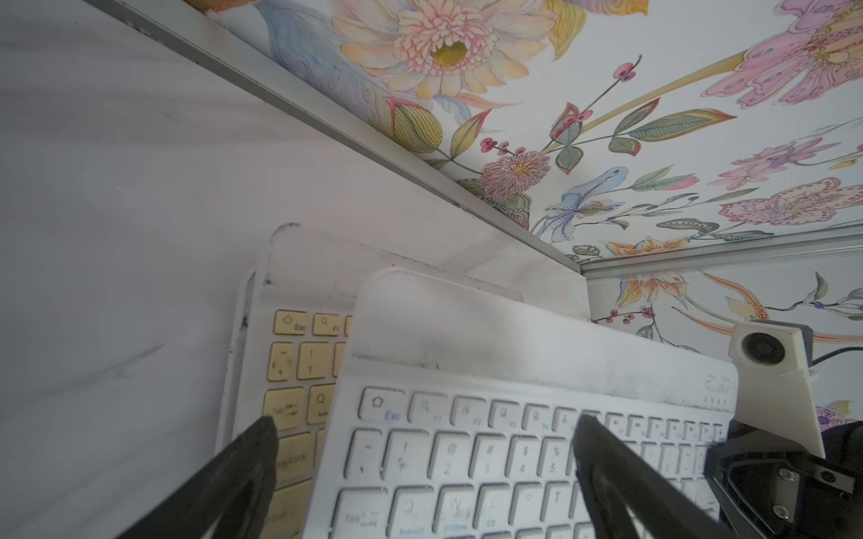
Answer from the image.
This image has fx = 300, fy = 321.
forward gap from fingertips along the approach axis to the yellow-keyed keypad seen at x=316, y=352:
1 inch
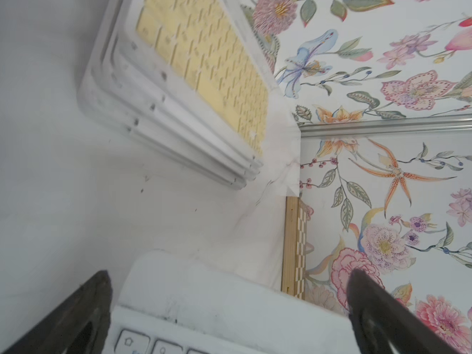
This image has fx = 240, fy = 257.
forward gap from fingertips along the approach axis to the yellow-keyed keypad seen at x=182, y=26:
5 inches
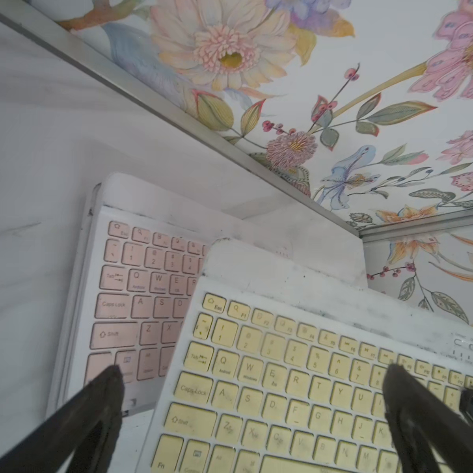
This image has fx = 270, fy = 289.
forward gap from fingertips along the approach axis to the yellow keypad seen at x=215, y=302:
2 inches
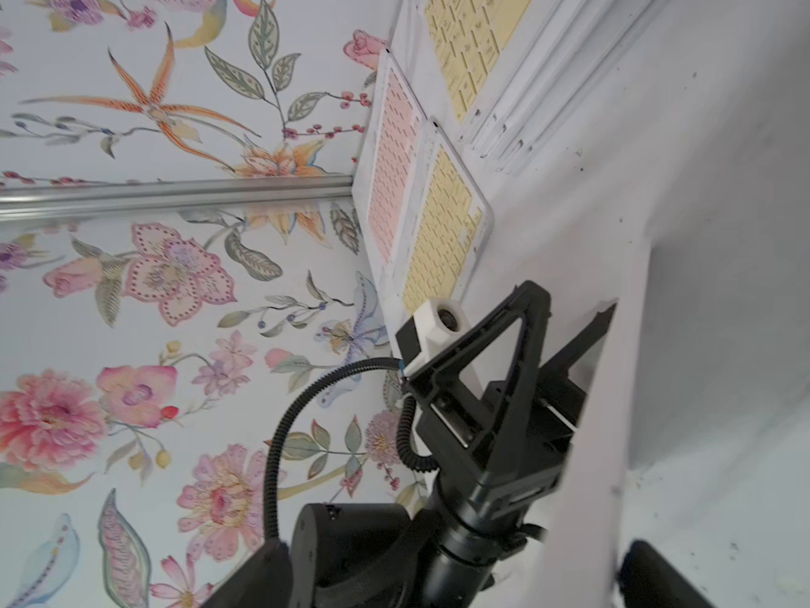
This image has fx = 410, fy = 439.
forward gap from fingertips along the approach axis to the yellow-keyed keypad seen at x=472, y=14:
11 inches
